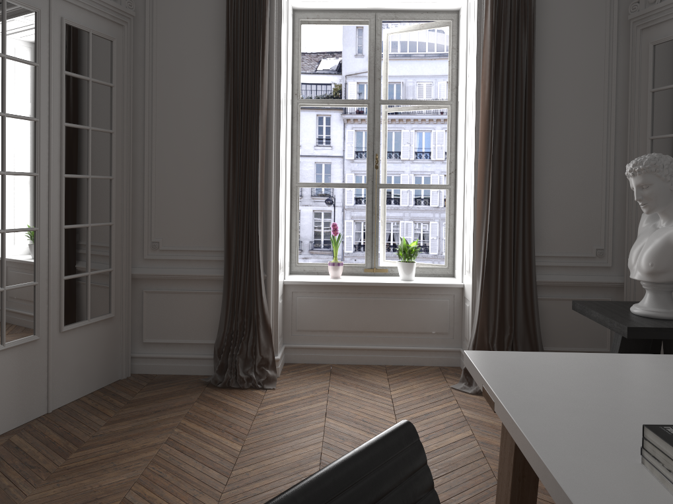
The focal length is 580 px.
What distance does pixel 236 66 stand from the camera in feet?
14.1

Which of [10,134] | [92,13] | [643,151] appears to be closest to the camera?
[10,134]

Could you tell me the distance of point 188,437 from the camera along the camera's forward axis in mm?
3449

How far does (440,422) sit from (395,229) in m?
4.49

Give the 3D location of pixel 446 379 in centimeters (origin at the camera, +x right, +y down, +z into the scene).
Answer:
(84, 97, 456)

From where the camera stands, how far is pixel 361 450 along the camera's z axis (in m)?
1.16

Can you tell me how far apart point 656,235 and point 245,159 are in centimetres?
278

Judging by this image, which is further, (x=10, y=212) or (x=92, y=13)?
(x=92, y=13)

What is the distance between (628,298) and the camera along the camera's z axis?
171 inches

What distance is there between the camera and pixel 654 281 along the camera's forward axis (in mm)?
3215

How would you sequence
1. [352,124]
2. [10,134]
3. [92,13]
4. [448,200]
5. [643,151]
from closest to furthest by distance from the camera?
[10,134] < [92,13] < [643,151] < [448,200] < [352,124]

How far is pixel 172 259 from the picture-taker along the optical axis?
4516mm

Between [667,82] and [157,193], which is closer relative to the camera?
[667,82]

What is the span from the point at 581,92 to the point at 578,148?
419 millimetres

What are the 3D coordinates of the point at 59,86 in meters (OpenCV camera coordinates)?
(-1.77, -1.05, 3.66)

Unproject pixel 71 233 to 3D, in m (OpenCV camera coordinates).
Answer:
(-1.75, -0.13, 3.86)

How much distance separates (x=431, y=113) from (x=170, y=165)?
173 inches

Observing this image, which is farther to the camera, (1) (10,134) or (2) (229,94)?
(2) (229,94)

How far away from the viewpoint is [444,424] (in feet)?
12.1

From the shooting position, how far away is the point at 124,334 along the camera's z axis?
4.44m

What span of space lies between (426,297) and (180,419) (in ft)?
7.10

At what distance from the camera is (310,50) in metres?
7.75

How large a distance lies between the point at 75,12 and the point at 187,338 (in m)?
2.46
